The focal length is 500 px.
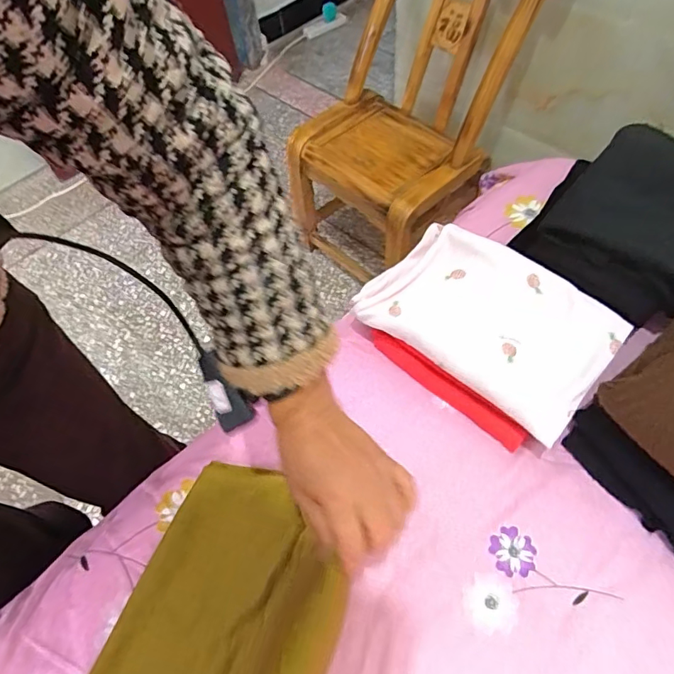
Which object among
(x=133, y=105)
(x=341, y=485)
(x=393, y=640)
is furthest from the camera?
(x=393, y=640)

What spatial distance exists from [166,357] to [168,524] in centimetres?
79.3

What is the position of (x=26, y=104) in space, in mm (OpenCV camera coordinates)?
(-137, -103, 220)

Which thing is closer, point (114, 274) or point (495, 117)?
point (495, 117)

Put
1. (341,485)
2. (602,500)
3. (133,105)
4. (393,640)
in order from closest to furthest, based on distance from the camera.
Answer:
(133,105)
(341,485)
(393,640)
(602,500)

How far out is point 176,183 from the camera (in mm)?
292

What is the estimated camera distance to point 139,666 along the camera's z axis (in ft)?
1.487

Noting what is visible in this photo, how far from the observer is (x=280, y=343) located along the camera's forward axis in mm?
355

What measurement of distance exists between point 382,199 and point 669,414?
28.61 inches

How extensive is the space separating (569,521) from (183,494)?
416 mm

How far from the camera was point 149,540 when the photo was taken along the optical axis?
529mm

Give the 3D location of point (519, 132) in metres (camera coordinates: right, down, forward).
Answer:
(0.441, -0.493, 1.200)

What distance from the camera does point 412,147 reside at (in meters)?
1.115

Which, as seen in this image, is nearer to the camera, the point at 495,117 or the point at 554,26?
the point at 554,26

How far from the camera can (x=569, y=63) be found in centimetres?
100.3

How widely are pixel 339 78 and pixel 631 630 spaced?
6.040ft

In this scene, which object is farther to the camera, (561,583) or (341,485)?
(561,583)

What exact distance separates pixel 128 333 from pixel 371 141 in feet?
2.601

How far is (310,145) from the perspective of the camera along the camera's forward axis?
114.1 cm

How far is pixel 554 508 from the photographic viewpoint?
1.706ft

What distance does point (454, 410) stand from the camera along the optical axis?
577mm

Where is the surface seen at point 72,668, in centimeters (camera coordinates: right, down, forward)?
(-25.1, 31.5, 47.1)

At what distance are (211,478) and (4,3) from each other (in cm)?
46.5
